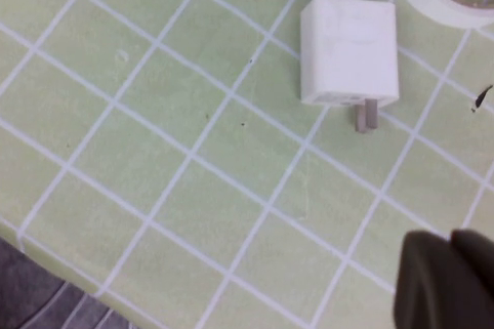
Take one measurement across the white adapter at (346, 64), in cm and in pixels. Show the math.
Physical span ≈ 5.2 cm
Edges: (301, 64), (397, 64)
Span in the image = 397 − 301 = 96 px
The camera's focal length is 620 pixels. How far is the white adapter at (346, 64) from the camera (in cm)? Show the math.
Distance from the camera = focal length × physical span / span in the image = 620 × 5.2 / 96 = 33.6 cm
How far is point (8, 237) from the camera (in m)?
0.328
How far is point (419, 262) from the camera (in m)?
0.106
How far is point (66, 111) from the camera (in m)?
0.335
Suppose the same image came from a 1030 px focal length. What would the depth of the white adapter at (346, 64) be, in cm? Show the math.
Distance from the camera = focal length × physical span / span in the image = 1030 × 5.2 / 96 = 55.8 cm
